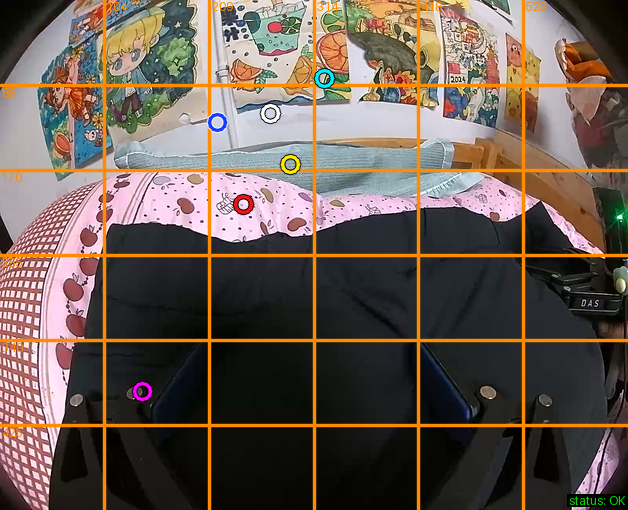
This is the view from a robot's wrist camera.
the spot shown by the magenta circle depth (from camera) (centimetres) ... 6.4
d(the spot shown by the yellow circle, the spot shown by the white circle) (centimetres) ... 16.8
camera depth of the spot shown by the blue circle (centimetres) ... 42.3
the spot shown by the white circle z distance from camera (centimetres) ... 43.9
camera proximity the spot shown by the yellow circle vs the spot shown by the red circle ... spot shown by the red circle
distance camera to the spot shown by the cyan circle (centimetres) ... 40.1
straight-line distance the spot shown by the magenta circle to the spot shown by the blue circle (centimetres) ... 53.3
